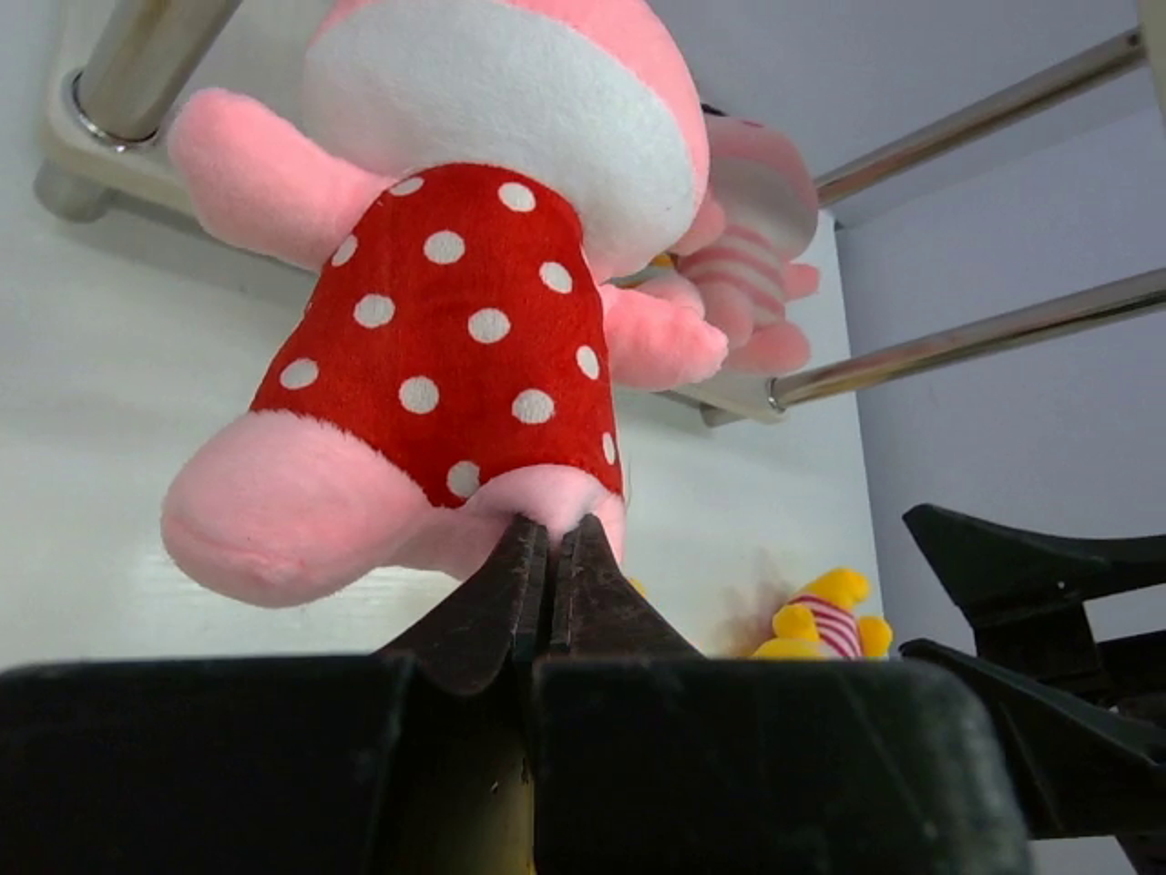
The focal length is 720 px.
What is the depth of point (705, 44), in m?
0.673
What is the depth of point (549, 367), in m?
0.145
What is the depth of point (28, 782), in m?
0.031
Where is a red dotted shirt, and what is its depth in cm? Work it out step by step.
Position in the image: (447, 345)
Edges: (331, 262), (613, 411)
Size in pixels = √((613 - 331)² + (411 - 262)²) = 319 px
Real size ≈ 6.9 cm
Depth = focal length · real size / size in pixels = 720 · 6.9 / 319 = 15.6 cm
